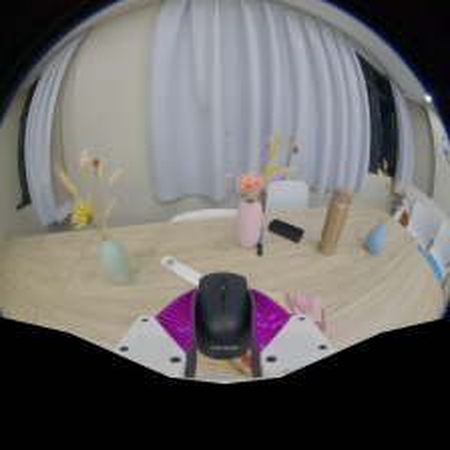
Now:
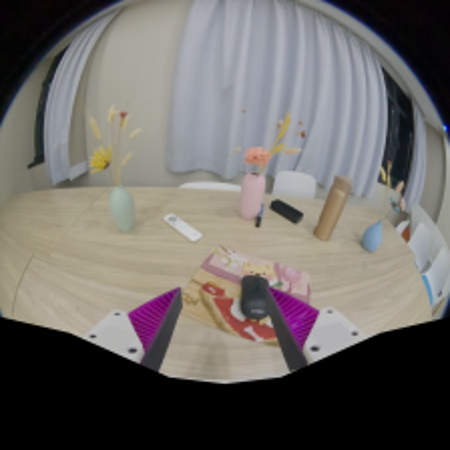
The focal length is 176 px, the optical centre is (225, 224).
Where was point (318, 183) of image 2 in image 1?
[310, 188]
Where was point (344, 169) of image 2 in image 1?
[334, 169]
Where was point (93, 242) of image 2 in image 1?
[93, 296]
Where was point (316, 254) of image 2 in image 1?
[324, 272]
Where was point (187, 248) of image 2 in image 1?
hidden
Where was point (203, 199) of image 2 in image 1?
[198, 232]
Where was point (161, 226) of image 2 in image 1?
[160, 271]
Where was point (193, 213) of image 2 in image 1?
[191, 251]
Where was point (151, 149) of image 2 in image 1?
[136, 181]
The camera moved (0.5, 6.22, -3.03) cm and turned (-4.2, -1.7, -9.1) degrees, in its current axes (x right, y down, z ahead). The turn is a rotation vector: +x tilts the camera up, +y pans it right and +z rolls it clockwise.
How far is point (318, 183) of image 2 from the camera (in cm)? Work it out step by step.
Match in image 1: (310, 188)
Lens distortion: too large to triangulate
Depth by eye ≈ 121.1 cm
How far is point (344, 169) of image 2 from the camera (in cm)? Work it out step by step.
Match in image 1: (334, 169)
Lens distortion: too large to triangulate
Depth by eye ≈ 109.1 cm
